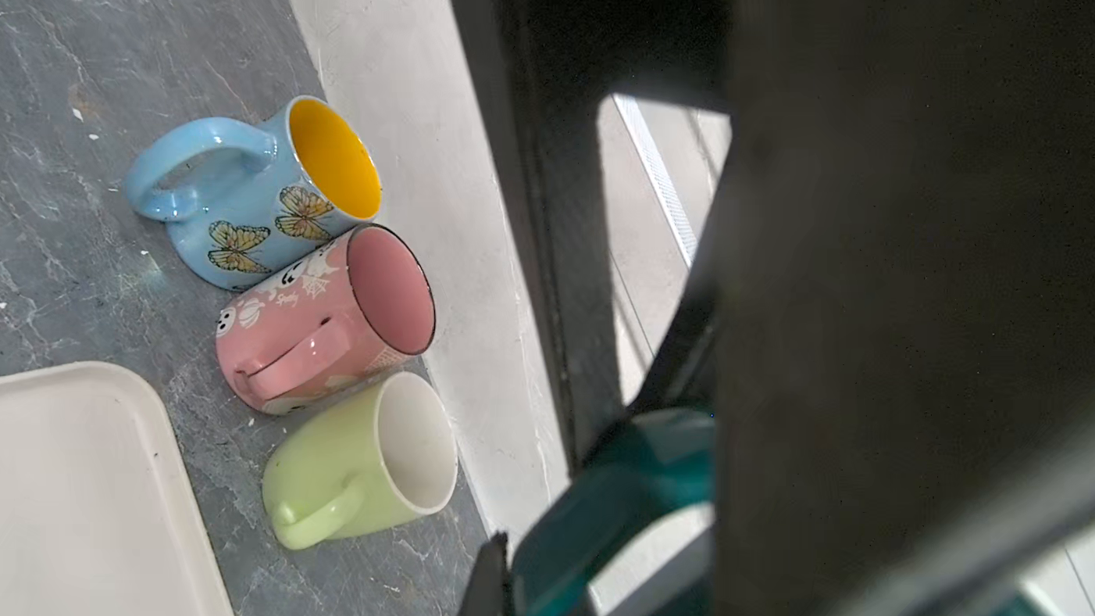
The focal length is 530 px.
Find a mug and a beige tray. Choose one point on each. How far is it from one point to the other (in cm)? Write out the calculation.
Mug: pixel (280, 187), depth ≈ 30.7 cm
Beige tray: pixel (20, 594), depth ≈ 21.5 cm
Difference across the image ≈ 18.0 cm
Depth difference = 30.7 - 21.5 = 9.2 cm
Straight-line distance = sqrt(difference across the image^2 + depth difference^2) = sqrt(18.0^2 + 9.2^2) = 20.2 cm
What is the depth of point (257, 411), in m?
0.352
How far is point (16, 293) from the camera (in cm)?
25.4
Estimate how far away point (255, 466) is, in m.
0.335
